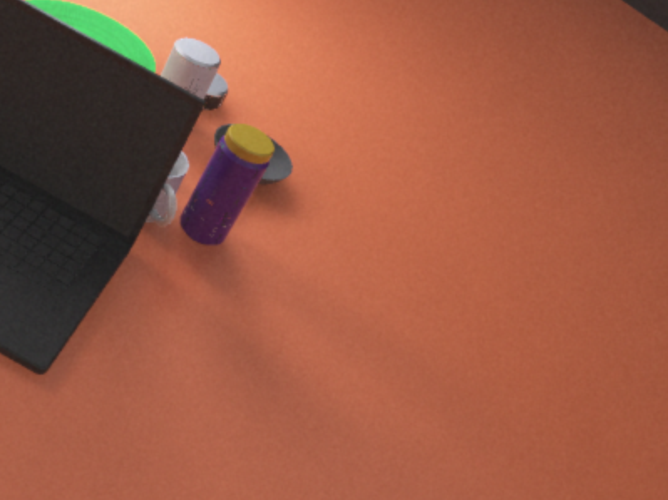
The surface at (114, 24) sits 120.1 centimetres from the camera.
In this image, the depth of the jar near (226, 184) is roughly 87.5 centimetres.
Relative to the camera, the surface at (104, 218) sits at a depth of 83.6 centimetres.
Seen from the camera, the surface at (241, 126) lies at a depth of 88.2 centimetres.
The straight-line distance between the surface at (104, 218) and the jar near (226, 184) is 14.8 centimetres.
